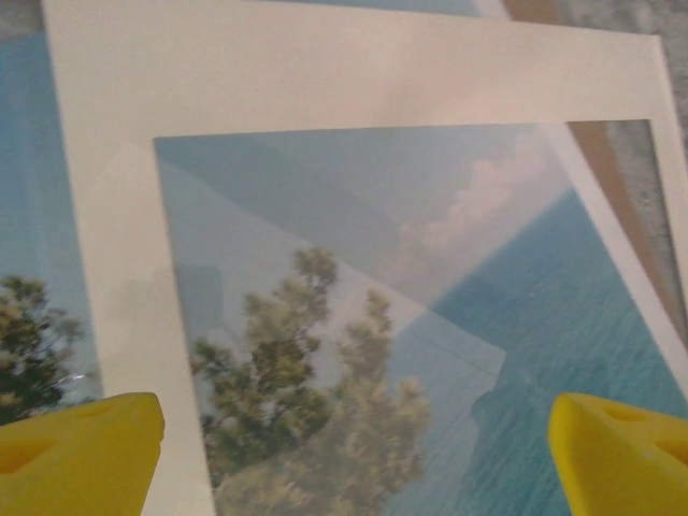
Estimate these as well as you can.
Operator: Depth of pixel column 510, row 198 from the viewer, in centimeters? Answer in JSON.
Robot: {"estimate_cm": 19.1}
Operator: How far apart are pixel column 282, row 461 and pixel column 105, row 274 in real space, point to point, in centimeters? Answer in JSON.
Robot: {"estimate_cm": 8.4}
Operator: Is it pixel column 561, row 76 or pixel column 85, row 318 that's closer to the camera? Answer in JSON.
Robot: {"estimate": "pixel column 85, row 318"}
Operator: Give me the depth of pixel column 263, row 197. Give it in centimeters. Answer in JSON.
Robot: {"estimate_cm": 14.9}
Operator: Tell me which of pixel column 484, row 200 and pixel column 105, row 274 is more distant from the lens. Answer in JSON.
Robot: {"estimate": "pixel column 484, row 200"}
Operator: For this image, determine the depth of pixel column 282, row 461. Give it in centimeters. Answer in JSON.
Robot: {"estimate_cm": 14.3}
